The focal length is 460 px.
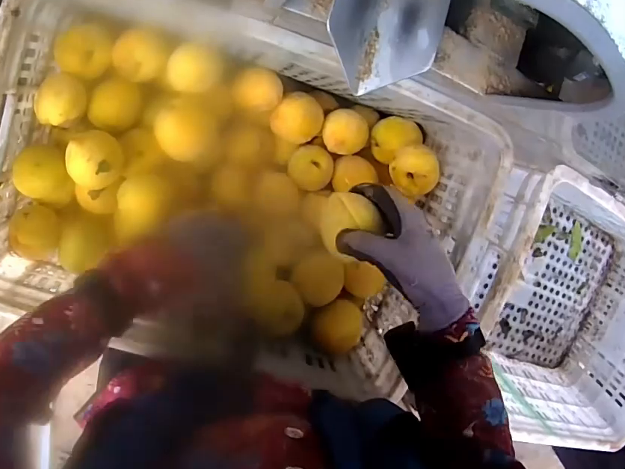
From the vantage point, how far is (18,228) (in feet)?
1.535

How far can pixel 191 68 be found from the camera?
18.72 inches

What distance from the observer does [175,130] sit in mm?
511

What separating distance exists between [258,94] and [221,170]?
0.353 ft

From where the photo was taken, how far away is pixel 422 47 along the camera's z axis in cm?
31.5

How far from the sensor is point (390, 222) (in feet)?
1.493

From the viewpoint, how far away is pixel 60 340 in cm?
30.9

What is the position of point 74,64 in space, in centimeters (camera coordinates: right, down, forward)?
(-25.9, -20.0, 44.5)

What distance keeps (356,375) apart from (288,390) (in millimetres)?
166

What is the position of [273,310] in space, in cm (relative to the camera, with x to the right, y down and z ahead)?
(-4.7, 9.3, 55.8)

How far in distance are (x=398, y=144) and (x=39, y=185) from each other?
44.7 centimetres

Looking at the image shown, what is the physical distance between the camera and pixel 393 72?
1.059ft

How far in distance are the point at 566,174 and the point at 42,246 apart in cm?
64.8

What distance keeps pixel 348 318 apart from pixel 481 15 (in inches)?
16.36

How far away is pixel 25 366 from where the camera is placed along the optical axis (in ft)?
0.922

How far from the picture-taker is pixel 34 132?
474 millimetres

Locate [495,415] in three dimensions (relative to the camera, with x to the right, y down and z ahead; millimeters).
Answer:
(173, 156, 370)
